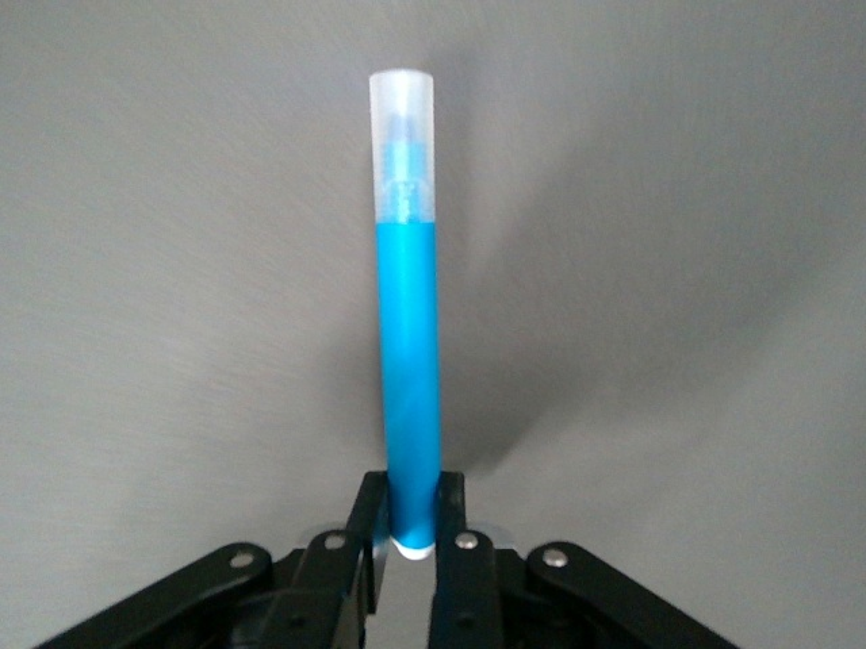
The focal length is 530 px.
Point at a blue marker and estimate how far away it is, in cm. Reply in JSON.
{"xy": [401, 93], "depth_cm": 12.5}
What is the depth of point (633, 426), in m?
0.183
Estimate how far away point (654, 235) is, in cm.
16.8
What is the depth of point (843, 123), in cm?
16.5
